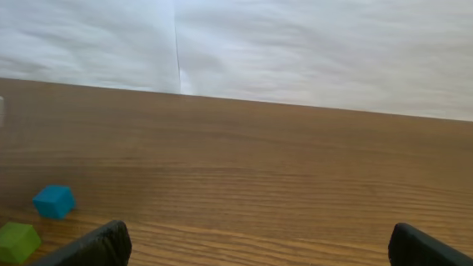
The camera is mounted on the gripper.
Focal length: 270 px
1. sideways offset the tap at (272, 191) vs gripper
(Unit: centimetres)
tap not found
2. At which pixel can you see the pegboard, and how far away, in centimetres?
not in frame
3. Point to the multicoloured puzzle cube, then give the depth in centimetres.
multicoloured puzzle cube not visible
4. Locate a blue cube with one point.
(55, 201)
